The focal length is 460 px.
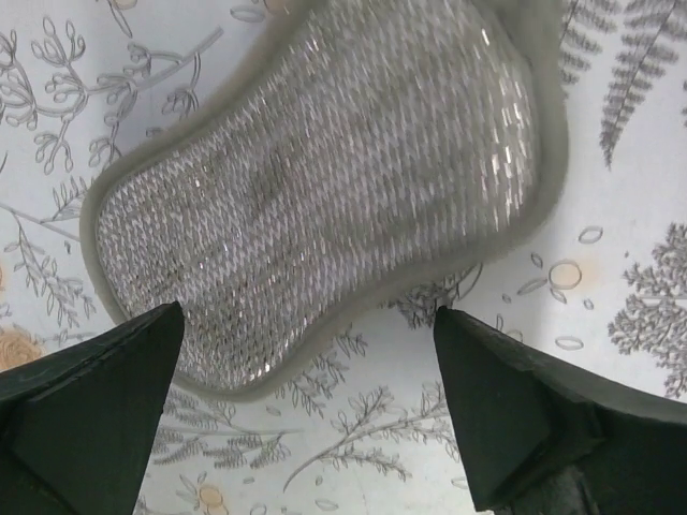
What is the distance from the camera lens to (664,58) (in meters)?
0.128

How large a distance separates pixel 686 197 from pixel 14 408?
6.55 inches

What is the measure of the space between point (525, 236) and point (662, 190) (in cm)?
3.8

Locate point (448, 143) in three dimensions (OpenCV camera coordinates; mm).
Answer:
(28, -31, 127)

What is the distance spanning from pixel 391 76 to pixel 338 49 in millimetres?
16

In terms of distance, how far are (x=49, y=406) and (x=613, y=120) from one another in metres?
0.152

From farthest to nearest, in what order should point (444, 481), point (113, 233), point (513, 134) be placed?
point (444, 481) → point (113, 233) → point (513, 134)

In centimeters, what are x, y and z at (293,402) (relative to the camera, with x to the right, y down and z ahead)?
(-1.9, 5.5, 17.3)

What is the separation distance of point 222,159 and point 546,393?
0.106 m

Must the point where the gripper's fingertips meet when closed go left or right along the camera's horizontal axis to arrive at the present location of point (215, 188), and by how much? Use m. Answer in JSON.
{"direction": "left", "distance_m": 0.027}

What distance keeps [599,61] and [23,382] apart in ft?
0.518

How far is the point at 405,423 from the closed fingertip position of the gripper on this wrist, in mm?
56

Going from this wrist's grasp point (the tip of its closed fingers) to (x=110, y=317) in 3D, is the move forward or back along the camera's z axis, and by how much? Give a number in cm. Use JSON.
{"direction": "forward", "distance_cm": 3.0}

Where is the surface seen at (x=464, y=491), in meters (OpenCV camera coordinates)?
(0.044, 0.086, 0.170)

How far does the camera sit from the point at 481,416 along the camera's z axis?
0.113m

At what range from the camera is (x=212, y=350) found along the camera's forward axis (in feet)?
0.508

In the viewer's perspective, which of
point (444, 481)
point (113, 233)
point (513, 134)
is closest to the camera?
point (513, 134)

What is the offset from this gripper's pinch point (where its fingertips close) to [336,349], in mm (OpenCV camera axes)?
(10, 12, 16)

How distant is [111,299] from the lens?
15.8cm

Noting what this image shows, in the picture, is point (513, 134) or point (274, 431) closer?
point (513, 134)

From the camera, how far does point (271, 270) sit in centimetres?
14.6

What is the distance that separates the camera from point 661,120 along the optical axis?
131 mm

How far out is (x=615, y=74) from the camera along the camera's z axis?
0.428 ft

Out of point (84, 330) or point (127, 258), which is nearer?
point (127, 258)

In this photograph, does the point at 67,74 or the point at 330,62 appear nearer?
the point at 330,62

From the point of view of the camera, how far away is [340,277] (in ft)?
0.472

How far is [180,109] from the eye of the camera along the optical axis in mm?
153
